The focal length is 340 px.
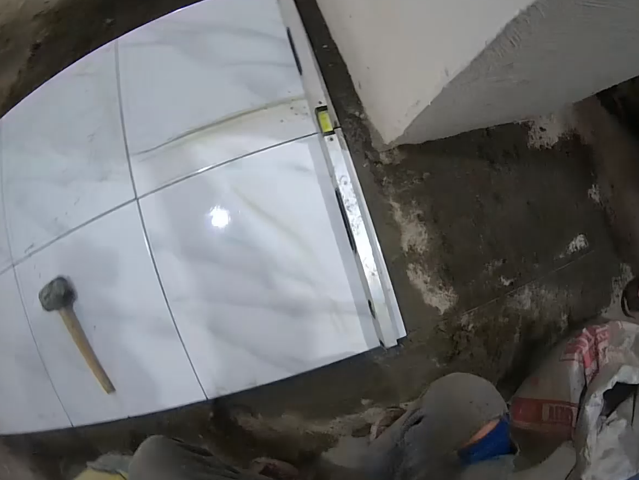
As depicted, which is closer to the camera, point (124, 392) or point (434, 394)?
point (434, 394)

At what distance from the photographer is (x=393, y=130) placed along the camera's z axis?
1.607 feet

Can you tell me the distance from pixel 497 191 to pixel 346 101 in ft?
1.132

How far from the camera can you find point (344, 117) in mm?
594

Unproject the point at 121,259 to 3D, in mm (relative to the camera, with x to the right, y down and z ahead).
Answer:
(-383, 31, 571)

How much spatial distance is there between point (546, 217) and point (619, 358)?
356 millimetres

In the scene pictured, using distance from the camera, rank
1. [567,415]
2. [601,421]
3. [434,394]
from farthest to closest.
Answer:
[601,421], [567,415], [434,394]

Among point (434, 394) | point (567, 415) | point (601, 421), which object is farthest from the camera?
point (601, 421)

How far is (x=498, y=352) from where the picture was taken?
608mm

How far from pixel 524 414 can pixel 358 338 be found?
42.4 centimetres

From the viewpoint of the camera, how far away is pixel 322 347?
1.955ft

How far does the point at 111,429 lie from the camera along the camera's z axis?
1.900ft

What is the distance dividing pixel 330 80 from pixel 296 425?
0.674 metres

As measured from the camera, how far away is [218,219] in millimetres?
582

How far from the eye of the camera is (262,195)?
0.587 m

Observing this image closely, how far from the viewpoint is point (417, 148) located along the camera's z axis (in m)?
0.612

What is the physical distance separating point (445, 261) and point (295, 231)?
288 mm

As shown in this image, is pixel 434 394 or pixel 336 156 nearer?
pixel 434 394

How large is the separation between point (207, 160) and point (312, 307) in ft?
1.067

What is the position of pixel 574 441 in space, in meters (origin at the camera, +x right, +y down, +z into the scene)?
(0.477, 0.376, 0.415)

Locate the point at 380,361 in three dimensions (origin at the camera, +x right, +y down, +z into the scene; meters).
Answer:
(0.115, 0.231, 0.609)

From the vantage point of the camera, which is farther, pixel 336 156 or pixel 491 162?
pixel 491 162

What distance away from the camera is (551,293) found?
0.634 m
